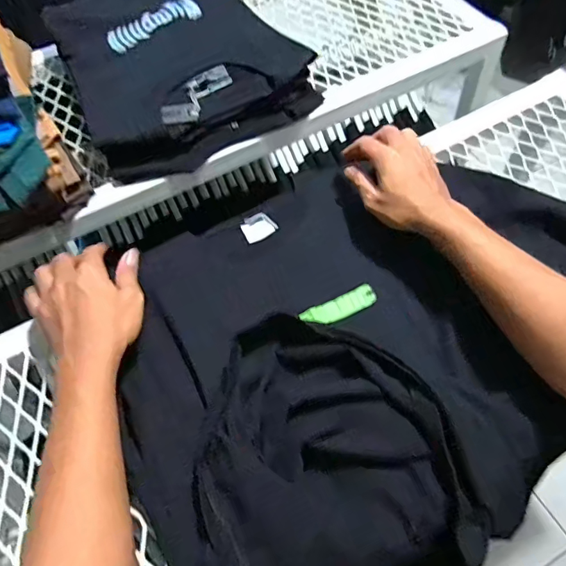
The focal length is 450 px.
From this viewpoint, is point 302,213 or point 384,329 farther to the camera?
point 302,213

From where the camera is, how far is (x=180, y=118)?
61.9cm

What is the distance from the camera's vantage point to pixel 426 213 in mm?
452

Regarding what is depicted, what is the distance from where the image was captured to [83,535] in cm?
30.4

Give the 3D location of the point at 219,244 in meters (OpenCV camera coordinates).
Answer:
(-0.074, -0.042, 0.565)

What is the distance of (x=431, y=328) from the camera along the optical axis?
475 mm

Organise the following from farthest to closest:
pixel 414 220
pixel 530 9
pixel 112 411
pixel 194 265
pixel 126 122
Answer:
pixel 530 9, pixel 126 122, pixel 194 265, pixel 414 220, pixel 112 411

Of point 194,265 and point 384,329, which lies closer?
point 384,329

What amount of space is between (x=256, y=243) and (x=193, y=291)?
95 millimetres

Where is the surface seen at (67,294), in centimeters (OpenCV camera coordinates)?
(-19.5, 1.4, 43.2)

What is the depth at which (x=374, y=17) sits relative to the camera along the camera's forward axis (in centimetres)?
81.6

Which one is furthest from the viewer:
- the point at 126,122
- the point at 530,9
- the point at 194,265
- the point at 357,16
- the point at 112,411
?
the point at 530,9

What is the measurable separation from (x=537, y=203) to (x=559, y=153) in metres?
0.139

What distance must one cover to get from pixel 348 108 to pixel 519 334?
25.69 inches

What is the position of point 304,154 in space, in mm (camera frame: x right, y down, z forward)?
(47, -241, 914)

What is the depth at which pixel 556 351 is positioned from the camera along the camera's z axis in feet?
1.178

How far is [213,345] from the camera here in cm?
49.0

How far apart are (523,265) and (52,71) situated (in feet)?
2.546

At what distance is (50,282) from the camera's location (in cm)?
45.4

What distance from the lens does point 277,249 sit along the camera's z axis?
0.554 meters

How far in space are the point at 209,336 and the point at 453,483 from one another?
28.4 cm

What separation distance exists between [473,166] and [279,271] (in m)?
0.297

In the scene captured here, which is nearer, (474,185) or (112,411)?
(112,411)
